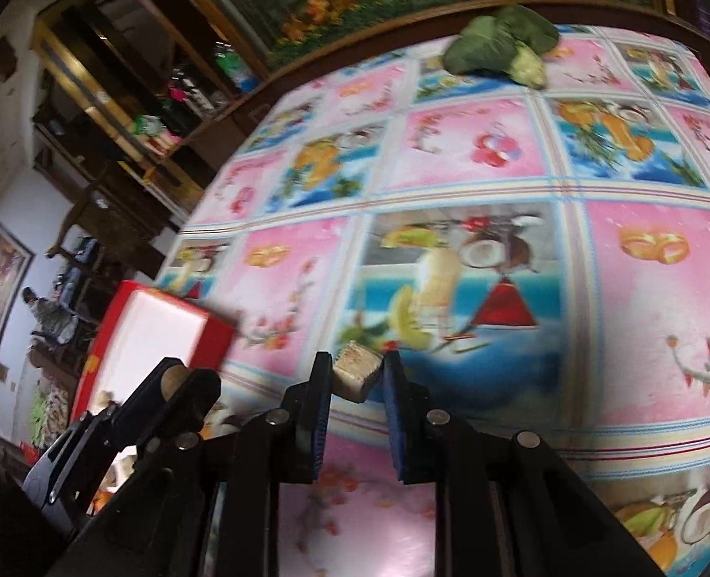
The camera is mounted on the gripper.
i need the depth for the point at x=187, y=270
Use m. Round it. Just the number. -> 0.31
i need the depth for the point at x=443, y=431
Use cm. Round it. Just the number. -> 7
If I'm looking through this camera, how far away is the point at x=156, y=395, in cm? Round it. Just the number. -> 11
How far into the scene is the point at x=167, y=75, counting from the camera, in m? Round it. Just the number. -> 1.27
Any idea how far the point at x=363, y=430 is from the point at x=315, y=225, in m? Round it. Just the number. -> 0.16
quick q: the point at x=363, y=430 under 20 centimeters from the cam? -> Yes.
